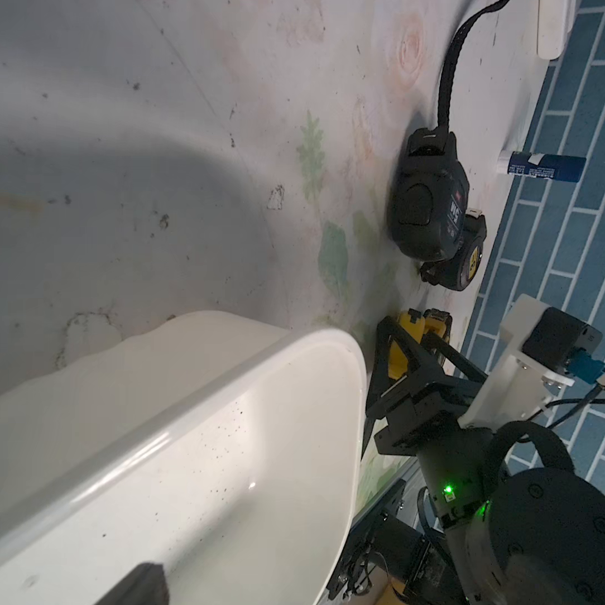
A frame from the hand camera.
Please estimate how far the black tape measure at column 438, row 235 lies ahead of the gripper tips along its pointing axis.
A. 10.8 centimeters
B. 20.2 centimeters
B
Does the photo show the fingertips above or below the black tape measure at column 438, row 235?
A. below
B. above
A
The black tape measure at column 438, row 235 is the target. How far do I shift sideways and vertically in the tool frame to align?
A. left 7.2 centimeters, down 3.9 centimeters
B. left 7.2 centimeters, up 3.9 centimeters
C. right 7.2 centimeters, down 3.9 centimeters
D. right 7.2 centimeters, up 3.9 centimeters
D
